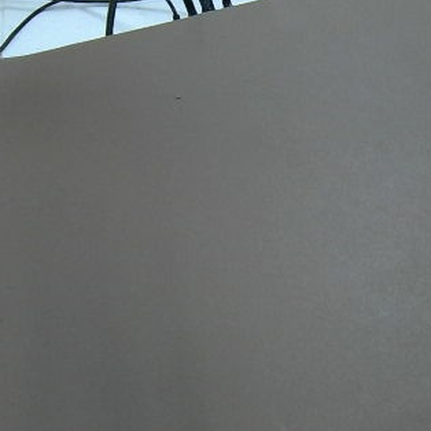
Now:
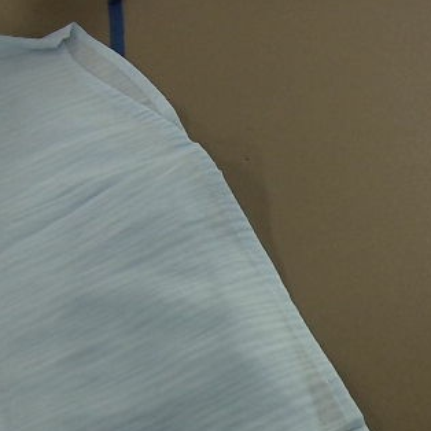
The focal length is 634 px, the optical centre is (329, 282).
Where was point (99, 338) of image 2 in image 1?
out of view
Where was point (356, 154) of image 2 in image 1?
[117, 316]
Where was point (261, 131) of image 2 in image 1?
[21, 288]
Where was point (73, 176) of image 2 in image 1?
out of view
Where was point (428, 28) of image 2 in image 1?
[210, 176]
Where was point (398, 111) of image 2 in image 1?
[167, 268]
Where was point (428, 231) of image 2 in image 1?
[180, 406]
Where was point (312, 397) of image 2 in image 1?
out of view
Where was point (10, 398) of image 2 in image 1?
out of view
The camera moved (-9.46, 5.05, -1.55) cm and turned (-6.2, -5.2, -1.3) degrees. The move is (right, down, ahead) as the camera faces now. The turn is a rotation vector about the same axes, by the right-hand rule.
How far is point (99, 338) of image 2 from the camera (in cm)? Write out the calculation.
In image 1: out of view, so can't triangulate
Estimated depth: about 32.6 cm
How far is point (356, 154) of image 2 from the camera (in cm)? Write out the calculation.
In image 1: (117, 316)
Lens distortion: small
Without the rotation = (117, 316) rotated by (6.2, 5.2, 1.3) degrees = (179, 243)
Parallax in x = 179 - 356 = -177 px
Pixels from centre = 179 - 329 = -150 px
Depth = (focal length * move right - pixels from centre * move ahead) / parallax = (634 * (-9.46) - (-150) * (-1.55)) / (-177) = (-5997.64 - 232.5) / (-177) = -6230.14 / (-177) = 35.2 cm
